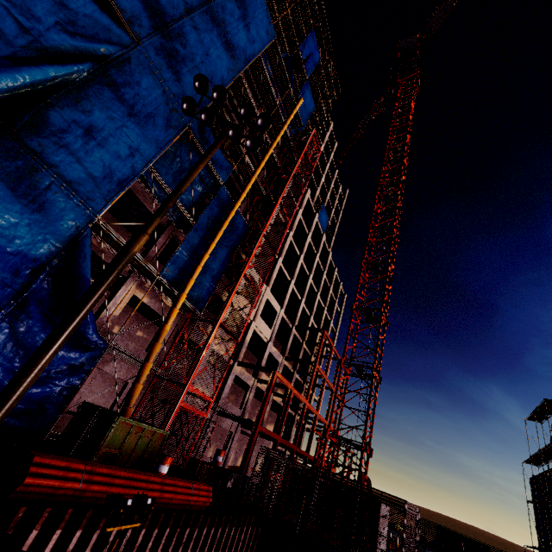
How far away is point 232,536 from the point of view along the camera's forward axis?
10969mm

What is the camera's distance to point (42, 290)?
10.3m

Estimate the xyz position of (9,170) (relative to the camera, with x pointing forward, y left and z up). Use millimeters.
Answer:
(9453, 9113, 3619)

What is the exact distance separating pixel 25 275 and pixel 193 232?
834 cm

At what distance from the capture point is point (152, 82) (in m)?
14.1

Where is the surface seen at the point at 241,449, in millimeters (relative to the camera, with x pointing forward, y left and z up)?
(31484, 3985, -19825)

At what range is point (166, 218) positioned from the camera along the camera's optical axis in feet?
72.3

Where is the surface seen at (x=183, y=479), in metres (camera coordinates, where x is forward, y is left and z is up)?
(9.25, 3.11, -6.84)

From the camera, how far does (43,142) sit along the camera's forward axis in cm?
1023

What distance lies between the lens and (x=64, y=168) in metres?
10.8

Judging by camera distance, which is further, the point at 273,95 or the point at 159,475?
the point at 273,95

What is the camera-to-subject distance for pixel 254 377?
26453 millimetres

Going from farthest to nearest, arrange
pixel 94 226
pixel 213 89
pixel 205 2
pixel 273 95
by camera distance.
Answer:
pixel 273 95, pixel 205 2, pixel 94 226, pixel 213 89

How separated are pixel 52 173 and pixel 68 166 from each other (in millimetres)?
719

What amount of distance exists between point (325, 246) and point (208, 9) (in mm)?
31333

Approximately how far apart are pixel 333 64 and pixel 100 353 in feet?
200

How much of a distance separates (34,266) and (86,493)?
26.0 feet

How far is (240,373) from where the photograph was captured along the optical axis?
2433cm

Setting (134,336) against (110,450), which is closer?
(110,450)

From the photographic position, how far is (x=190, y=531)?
901 centimetres

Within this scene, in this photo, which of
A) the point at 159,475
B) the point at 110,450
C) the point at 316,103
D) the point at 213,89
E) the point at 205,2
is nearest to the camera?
the point at 159,475

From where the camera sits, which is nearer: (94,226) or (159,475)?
(159,475)

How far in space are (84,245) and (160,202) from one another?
202 inches
